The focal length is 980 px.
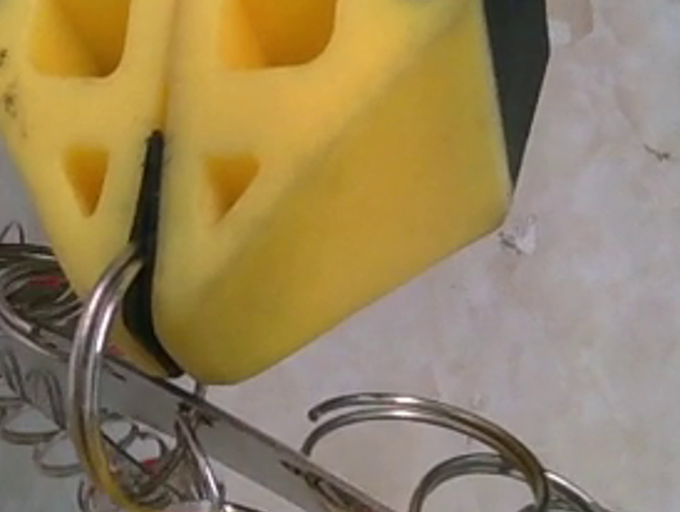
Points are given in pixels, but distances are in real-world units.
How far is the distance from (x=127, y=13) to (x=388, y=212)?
0.100 feet

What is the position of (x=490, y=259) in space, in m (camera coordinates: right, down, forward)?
(0.055, 0.001, 0.372)

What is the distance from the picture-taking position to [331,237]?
85mm

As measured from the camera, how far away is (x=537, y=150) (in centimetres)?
38.6

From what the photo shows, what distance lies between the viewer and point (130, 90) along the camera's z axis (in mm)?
83

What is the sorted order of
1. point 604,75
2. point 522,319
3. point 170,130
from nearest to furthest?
1. point 170,130
2. point 522,319
3. point 604,75

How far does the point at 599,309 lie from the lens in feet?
1.179

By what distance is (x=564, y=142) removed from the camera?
1.265 feet

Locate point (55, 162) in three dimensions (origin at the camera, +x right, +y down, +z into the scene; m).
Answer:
(-0.025, -0.008, 0.083)

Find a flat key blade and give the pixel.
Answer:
(333, 480)

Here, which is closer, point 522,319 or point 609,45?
point 522,319

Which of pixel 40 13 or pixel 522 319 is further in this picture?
pixel 522 319

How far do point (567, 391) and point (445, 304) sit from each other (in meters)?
0.052

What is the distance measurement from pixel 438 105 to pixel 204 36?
20 mm

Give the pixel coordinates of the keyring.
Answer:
(105, 379)

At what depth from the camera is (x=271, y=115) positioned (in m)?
0.079

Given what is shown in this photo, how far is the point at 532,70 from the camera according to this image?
10.7 cm

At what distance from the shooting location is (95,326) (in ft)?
0.261
